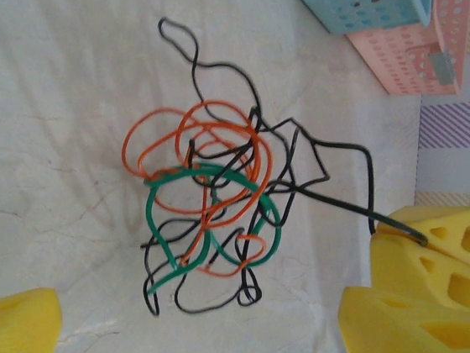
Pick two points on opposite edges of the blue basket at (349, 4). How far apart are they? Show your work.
True size ≈ 10.4 cm
Edge pixels: (308, 5), (430, 5)
Size in pixels = 430 - 308 = 122 px
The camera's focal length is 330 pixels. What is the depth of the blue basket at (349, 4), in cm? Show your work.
Depth = focal length · true size / size in pixels = 330 · 10.4 / 122 = 28.1 cm
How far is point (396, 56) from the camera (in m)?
0.366
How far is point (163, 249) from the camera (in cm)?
17.9
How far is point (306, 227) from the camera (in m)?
0.318
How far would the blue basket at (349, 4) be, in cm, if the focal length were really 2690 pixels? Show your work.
Depth = focal length · true size / size in pixels = 2690 · 10.4 / 122 = 229.3 cm
